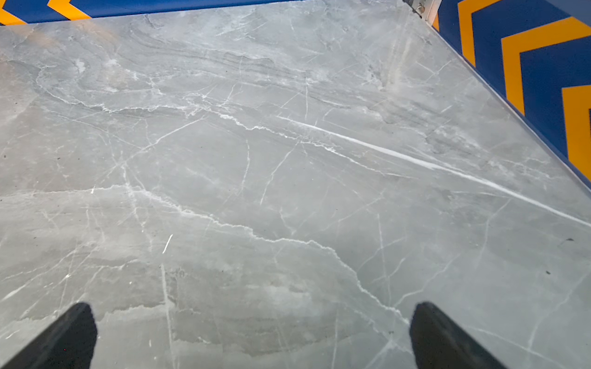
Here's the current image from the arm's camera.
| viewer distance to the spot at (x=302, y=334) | 0.172 m |
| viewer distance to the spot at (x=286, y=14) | 0.360 m |
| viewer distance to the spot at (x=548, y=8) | 0.301 m |
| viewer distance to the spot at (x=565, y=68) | 0.299 m |
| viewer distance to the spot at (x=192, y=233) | 0.196 m |
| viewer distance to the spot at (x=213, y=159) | 0.230 m |
